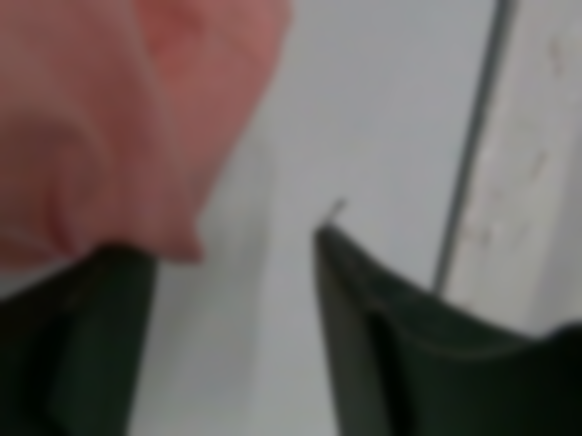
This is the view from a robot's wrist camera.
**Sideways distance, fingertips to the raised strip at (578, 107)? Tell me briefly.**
Estimate: 17.0 centimeters right.

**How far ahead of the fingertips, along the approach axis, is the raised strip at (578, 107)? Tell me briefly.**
11.1 centimeters from the fingertips.

